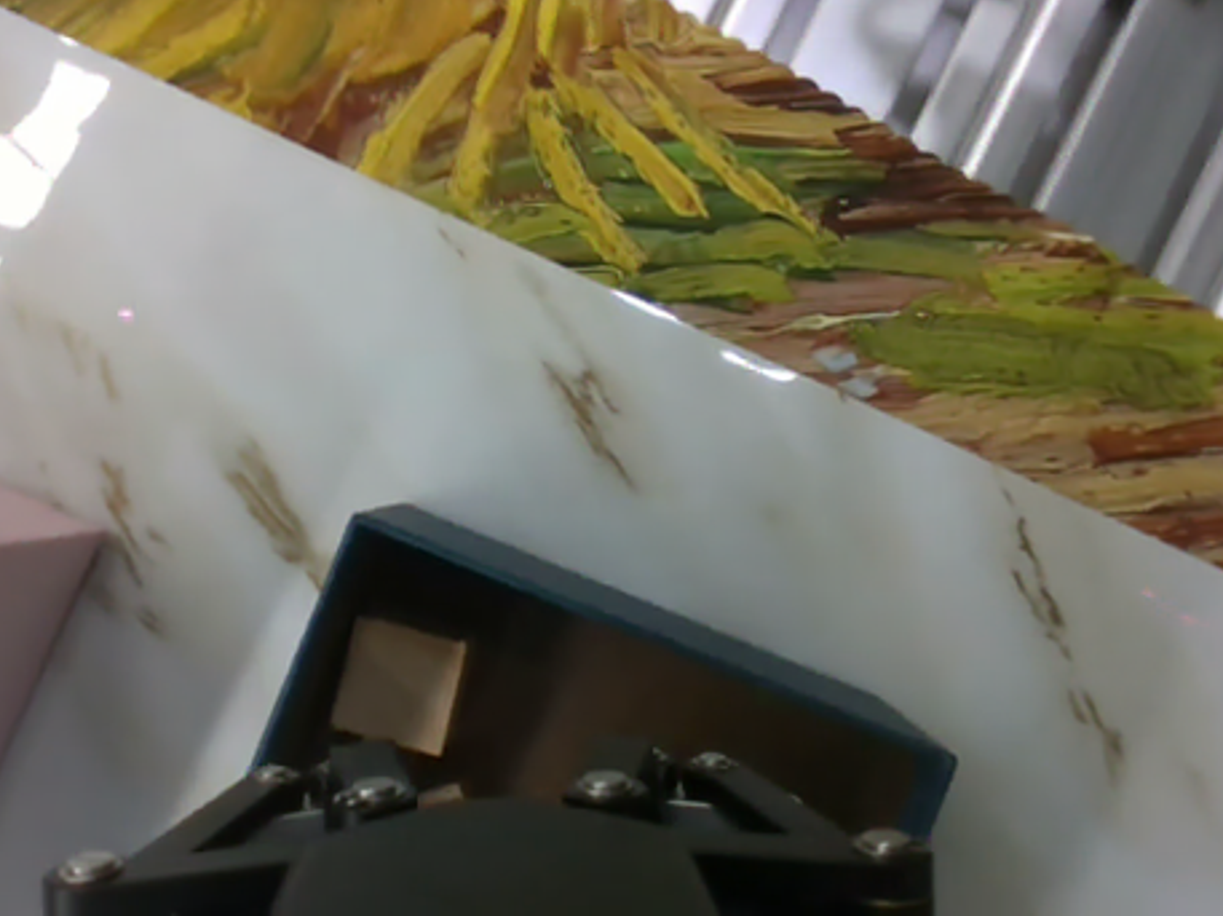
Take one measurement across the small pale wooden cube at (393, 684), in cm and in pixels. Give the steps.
Real span ≈ 3.0 cm
Opposite edges: (345, 672), (454, 699)
Span in the image = √((454 - 345)² + (699 - 672)²) = 112 px
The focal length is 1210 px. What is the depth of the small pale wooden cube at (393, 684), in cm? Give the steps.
Depth = focal length · real span / span in the image = 1210 · 3.0 / 112 = 32.4 cm
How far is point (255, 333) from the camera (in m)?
0.355
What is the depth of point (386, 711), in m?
0.318
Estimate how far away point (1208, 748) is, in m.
0.333
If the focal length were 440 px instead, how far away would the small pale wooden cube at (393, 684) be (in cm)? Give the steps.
Depth = focal length · real span / span in the image = 440 · 3.0 / 112 = 11.8 cm
